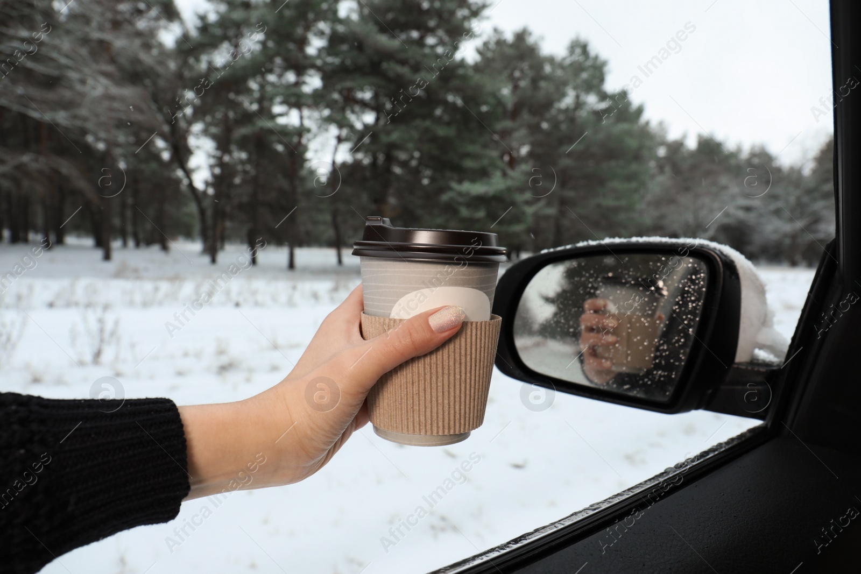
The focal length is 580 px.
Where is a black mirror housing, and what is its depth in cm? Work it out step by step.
Pixel: (706, 331)
Edges: (493, 311), (737, 331)
Span in pixels = sqrt((737 - 493)**2 + (331 - 311)**2) = 245 px
Actual span ~ 22.2 cm
Depth = focal length * actual span / span in pixels = 580 * 22.2 / 245 = 52.6 cm
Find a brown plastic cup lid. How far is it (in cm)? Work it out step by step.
Pixel: (427, 243)
Edges: (355, 242), (506, 250)
Span in pixels = sqrt((506 - 355)**2 + (250 - 242)**2) = 151 px
Actual span ~ 8.5 cm
Depth = focal length * actual span / span in pixels = 580 * 8.5 / 151 = 32.6 cm
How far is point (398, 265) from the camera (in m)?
0.328
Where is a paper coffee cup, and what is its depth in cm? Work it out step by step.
Pixel: (417, 291)
Edges: (427, 229), (434, 444)
Span in pixels = sqrt((434 - 427)**2 + (444 - 229)**2) = 215 px
Actual span ~ 12.7 cm
Depth = focal length * actual span / span in pixels = 580 * 12.7 / 215 = 34.3 cm
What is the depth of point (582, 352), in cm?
61.2
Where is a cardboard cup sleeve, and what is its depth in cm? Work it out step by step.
Pixel: (436, 382)
Edges: (370, 415), (494, 351)
Span in pixels = sqrt((494 - 370)**2 + (415 - 351)**2) = 140 px
Actual span ~ 8.4 cm
Depth = focal length * actual span / span in pixels = 580 * 8.4 / 140 = 34.8 cm
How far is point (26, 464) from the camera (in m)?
0.257
